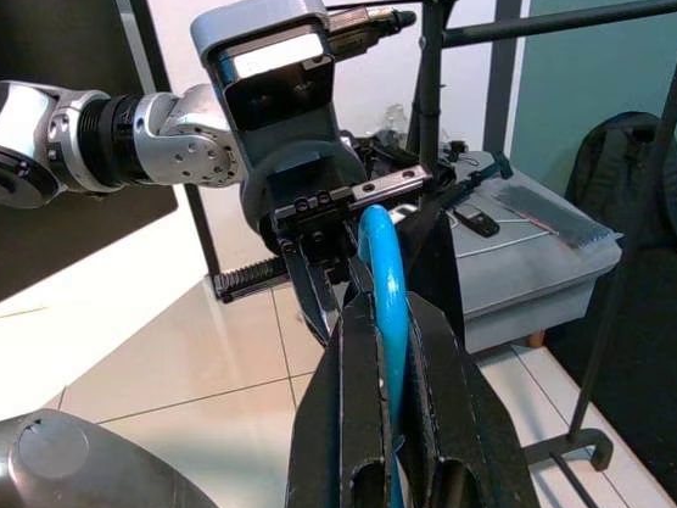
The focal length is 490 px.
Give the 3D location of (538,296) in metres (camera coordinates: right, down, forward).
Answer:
(0.393, 0.083, 0.952)

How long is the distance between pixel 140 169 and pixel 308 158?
0.145 m

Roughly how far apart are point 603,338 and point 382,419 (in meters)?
0.808

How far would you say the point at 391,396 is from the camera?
0.262 feet

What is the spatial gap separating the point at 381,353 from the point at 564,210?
3.447 ft

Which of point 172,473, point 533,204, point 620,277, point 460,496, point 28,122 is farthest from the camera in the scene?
point 533,204

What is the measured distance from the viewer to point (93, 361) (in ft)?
4.066

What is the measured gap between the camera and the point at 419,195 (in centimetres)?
21.7

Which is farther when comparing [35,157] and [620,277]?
[620,277]

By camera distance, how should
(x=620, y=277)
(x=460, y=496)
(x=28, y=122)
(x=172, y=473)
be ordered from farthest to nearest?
1. (x=620, y=277)
2. (x=172, y=473)
3. (x=28, y=122)
4. (x=460, y=496)

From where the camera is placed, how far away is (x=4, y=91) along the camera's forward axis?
298mm

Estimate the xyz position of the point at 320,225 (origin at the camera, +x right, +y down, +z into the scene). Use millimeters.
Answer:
(-7, -12, 204)

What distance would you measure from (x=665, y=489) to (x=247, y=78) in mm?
1103

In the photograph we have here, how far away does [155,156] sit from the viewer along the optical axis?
298 millimetres

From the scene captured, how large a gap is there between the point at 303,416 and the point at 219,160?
0.793 feet

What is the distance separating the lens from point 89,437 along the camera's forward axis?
1.225ft

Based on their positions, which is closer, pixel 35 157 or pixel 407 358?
pixel 407 358

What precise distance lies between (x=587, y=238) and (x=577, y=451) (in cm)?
42.3

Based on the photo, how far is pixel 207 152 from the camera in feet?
0.944

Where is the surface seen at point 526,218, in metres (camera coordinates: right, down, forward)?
(0.394, -0.075, 1.014)

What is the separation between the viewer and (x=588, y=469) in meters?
0.946

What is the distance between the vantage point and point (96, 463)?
0.365 m

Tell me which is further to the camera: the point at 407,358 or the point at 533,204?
the point at 533,204
